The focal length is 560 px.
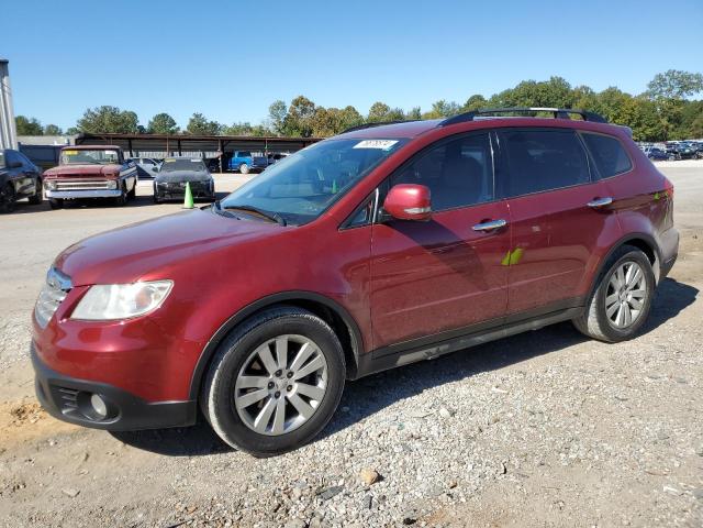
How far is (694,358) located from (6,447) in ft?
15.6

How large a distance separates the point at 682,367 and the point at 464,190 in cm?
216

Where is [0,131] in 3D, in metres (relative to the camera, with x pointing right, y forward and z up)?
(-13.76, 21.94, 5.19)

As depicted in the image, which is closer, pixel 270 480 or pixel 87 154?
pixel 270 480

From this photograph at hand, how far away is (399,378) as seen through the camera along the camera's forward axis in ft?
13.2

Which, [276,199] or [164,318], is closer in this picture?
[164,318]

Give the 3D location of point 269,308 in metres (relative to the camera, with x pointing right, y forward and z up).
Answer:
(-0.44, 2.98, -0.24)

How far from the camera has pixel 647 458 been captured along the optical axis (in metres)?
2.99

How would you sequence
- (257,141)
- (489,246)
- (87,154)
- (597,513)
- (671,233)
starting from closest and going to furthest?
(597,513)
(489,246)
(671,233)
(87,154)
(257,141)

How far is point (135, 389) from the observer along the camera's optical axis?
8.93 feet

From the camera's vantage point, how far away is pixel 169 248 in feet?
9.76

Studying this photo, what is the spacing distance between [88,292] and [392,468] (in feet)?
5.88

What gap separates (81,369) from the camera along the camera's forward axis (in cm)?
270

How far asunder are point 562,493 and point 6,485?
2.75 meters

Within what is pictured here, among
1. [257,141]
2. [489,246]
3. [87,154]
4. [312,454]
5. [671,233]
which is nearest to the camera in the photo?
[312,454]

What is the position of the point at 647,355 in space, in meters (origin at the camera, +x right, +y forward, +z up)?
(2.33, 4.41, -0.72)

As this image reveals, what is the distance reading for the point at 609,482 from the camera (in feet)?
9.12

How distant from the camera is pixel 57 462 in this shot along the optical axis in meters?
3.02

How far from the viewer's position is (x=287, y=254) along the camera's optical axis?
302 cm

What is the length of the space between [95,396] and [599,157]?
4.03 meters

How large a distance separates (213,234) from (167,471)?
1.28 m

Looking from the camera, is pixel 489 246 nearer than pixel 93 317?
No

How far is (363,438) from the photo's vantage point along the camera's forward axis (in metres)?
3.24
